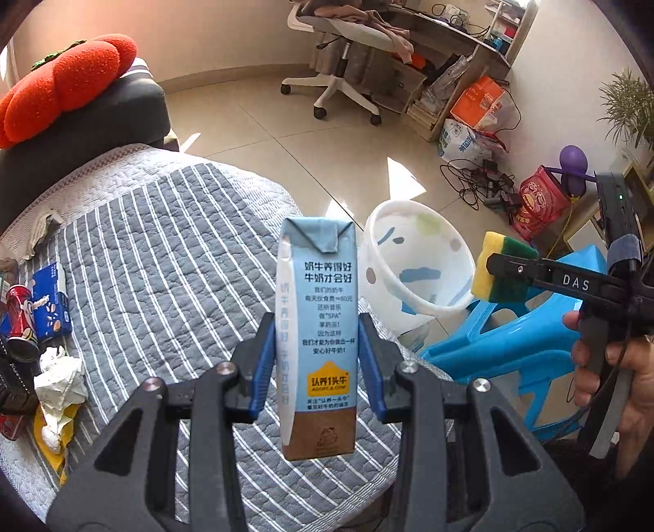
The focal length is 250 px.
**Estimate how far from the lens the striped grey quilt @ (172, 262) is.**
About 26.8 cm from the camera.

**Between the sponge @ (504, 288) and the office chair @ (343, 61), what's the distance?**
I get 135.4 cm.

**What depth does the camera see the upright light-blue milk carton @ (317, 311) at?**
Estimated at 10.5 cm.

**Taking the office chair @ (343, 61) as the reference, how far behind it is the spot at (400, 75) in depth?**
By about 38.0 cm.

